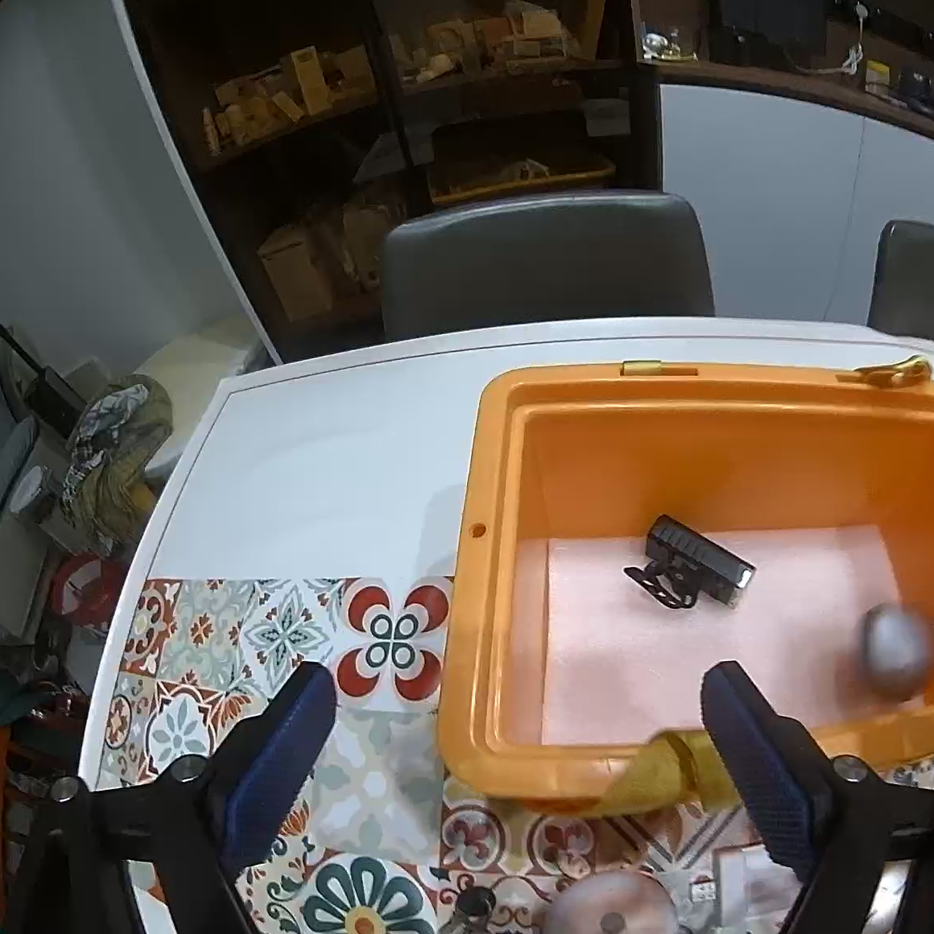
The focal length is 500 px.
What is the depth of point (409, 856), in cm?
25.0
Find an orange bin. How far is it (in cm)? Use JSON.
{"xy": [473, 549], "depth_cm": 18.9}
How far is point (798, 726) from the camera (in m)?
0.081
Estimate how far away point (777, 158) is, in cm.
57.2
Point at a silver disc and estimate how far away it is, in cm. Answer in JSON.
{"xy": [609, 923], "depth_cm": 19.1}
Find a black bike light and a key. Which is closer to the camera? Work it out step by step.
Black bike light: pixel (694, 569), depth ≈ 28.8 cm
Key: pixel (477, 903), depth ≈ 22.4 cm
Depths: 22.4 < 28.8
Answer: key
